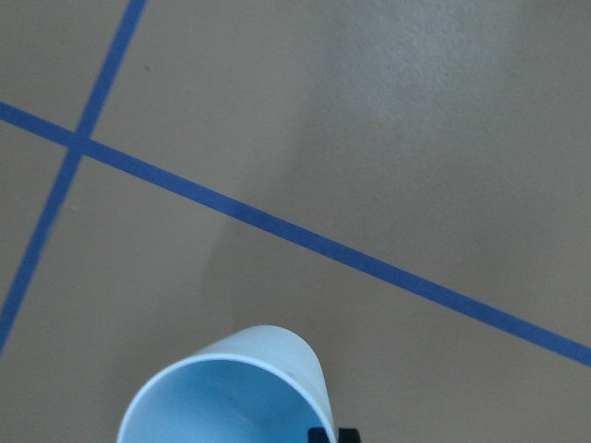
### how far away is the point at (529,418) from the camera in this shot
244 mm

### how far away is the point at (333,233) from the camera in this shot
251 mm

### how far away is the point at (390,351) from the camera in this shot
248 mm

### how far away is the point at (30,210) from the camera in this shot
256 mm

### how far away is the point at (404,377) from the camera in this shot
247 mm

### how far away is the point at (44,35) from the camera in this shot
259 mm

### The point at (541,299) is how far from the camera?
247 mm

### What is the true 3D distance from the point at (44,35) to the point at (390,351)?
281 mm

